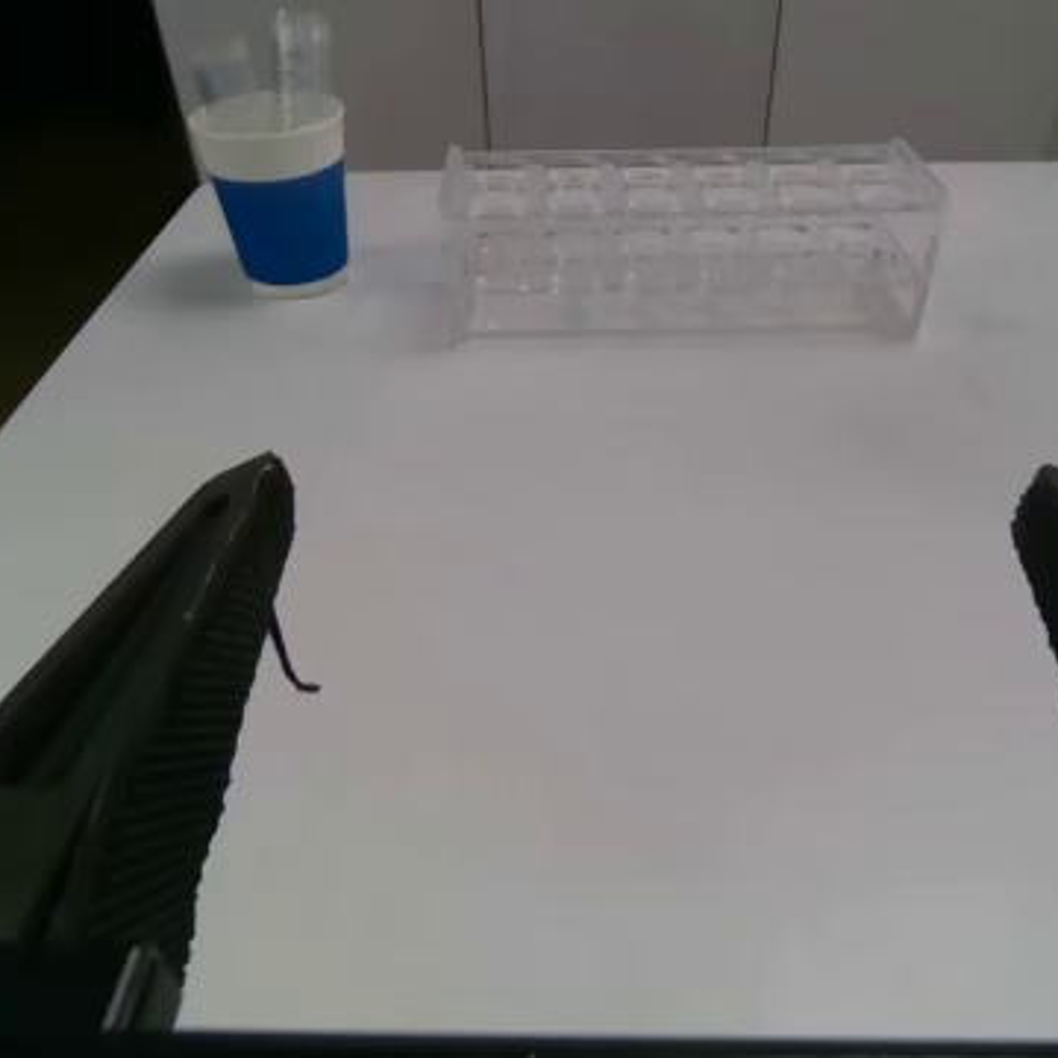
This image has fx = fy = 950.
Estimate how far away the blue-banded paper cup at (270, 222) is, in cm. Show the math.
Real size ≈ 10.1 cm
Endpoints: (265, 95), (273, 294)
Apparent size = √((273 − 265)² + (294 − 95)²) = 199 px
Depth = focal length × real size / apparent size = 950 × 10.1 / 199 = 48.2 cm
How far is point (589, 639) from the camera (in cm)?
33.1
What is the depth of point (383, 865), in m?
0.269
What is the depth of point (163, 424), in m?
0.433
